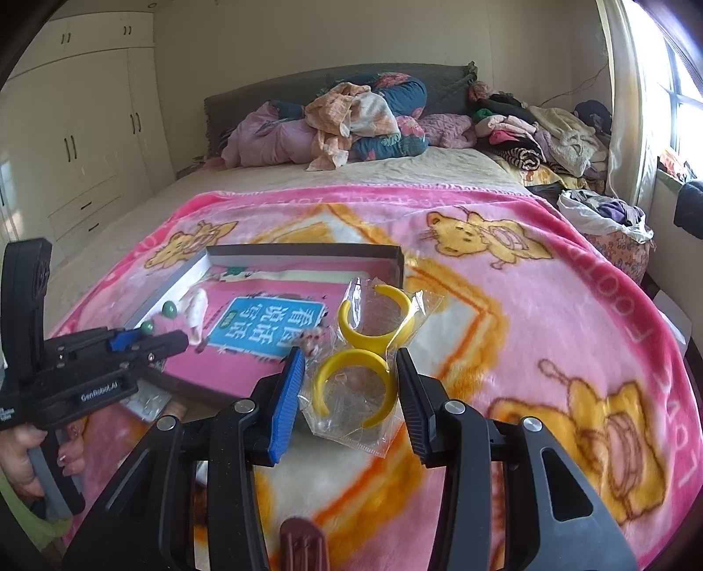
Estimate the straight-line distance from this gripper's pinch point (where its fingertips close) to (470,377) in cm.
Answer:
13.3

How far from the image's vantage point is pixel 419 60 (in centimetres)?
145.4

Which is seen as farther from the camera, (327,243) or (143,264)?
(143,264)

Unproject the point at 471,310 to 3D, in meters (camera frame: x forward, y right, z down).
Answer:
(0.272, 0.133, 0.024)

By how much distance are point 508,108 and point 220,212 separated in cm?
163.8

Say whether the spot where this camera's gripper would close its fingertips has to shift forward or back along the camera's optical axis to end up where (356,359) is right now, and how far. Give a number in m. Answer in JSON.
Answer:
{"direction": "back", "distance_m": 0.019}

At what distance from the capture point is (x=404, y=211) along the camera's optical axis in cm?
51.4

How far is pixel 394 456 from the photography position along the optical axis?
16.0 cm

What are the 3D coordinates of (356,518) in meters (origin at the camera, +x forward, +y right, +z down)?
(0.125, 0.005, 0.147)

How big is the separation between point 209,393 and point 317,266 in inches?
8.73

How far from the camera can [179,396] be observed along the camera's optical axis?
207mm

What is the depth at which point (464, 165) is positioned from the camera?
2.989 feet

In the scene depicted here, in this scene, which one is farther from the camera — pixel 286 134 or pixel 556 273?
pixel 286 134

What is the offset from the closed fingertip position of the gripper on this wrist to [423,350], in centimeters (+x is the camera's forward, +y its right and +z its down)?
(11.0, 6.8, 2.1)

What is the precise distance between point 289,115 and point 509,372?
1.878m

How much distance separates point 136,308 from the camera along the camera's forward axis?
32.6cm

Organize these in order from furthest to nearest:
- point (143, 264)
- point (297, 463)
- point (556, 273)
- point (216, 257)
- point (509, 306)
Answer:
point (143, 264)
point (216, 257)
point (556, 273)
point (509, 306)
point (297, 463)

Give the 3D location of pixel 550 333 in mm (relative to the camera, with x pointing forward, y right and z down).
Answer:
(225, 214, 48)

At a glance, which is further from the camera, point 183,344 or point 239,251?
point 239,251

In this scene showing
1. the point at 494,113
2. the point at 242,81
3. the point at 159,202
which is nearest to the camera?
the point at 159,202

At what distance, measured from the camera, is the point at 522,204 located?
0.486 metres

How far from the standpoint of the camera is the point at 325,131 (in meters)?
1.005

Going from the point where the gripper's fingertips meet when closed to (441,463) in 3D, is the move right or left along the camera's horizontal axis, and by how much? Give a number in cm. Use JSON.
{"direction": "right", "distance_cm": 2.5}

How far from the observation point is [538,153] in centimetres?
106.3

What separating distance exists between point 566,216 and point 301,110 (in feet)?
5.646

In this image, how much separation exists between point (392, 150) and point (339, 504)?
1.156 m

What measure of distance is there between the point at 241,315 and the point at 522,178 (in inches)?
57.16
